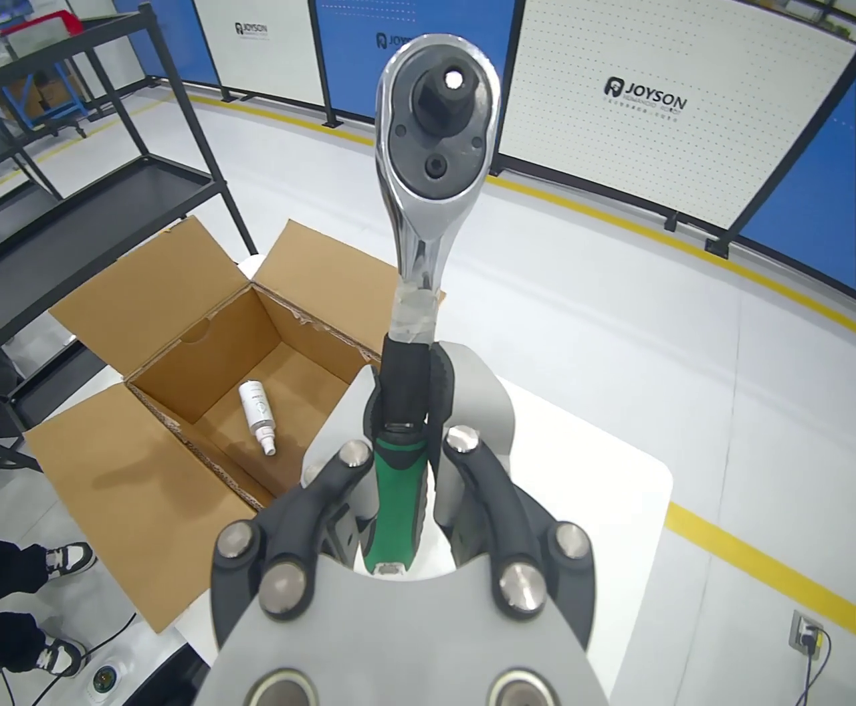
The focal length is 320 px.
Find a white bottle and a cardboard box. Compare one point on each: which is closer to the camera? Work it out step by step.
White bottle: at (259, 418), depth ≈ 51.1 cm
Cardboard box: at (156, 462), depth ≈ 34.8 cm
Depths: 34.8 < 51.1
Closer: cardboard box
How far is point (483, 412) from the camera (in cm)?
9.1
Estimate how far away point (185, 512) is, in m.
0.317
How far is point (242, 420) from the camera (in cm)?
54.9
